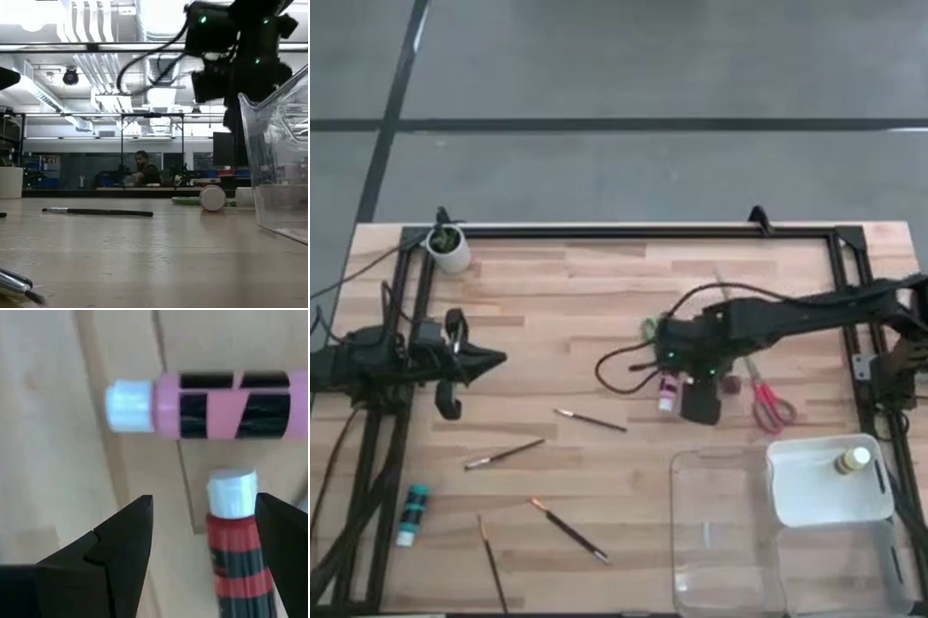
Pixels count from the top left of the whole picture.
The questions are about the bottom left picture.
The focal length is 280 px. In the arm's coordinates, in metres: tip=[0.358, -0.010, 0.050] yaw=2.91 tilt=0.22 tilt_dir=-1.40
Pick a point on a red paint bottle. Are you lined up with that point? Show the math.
Red paint bottle: pixel (235, 541)
Going straight down, the gripper lands at: (210, 487)
Gap right in the picture ≈ 0.013 m
Gap up in the picture ≈ -0.027 m
Picture right, in the arm's axes = (cos(yaw), sin(yaw)) = (cos(2.91), sin(2.91)) = (-0.973, 0.230)
Picture up, in the arm's axes = (-sin(yaw), cos(yaw)) = (-0.230, -0.973)
Move = gap right · picture right + gap up · picture up = 0.013 · (-0.973, 0.230) + (-0.027) · (-0.230, -0.973) = (-0.006, 0.029) m
Target = tip + move = (0.358, -0.010) + (-0.006, 0.029) = (0.352, 0.019) m
Length of the move = √((-0.006)² + 0.029²) = 0.030 m
Lined up (within 0.02 m)? 0.030 ≥ 0.02, so no
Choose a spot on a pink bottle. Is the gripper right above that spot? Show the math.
Pink bottle: pixel (240, 404)
Going straight down, the gripper lands at: (210, 487)
Gap right in the picture ≈ 0.013 m
Gap up in the picture ≈ 0.042 m
Picture right, in the arm's axes = (cos(yaw), sin(yaw)) = (cos(2.91), sin(2.91)) = (-0.973, 0.230)
Picture up, in the arm's axes = (-sin(yaw), cos(yaw)) = (-0.230, -0.973)
Move = gap right · picture right + gap up · picture up = 0.013 · (-0.973, 0.230) + 0.042 · (-0.230, -0.973) = (-0.022, -0.038) m
Target = tip + move = (0.358, -0.010) + (-0.022, -0.038) = (0.336, -0.048) m
Length of the move = √((-0.022)² + (-0.038)²) = 0.044 m
Lined up (within 0.02 m)? 0.044 ≥ 0.02, so no
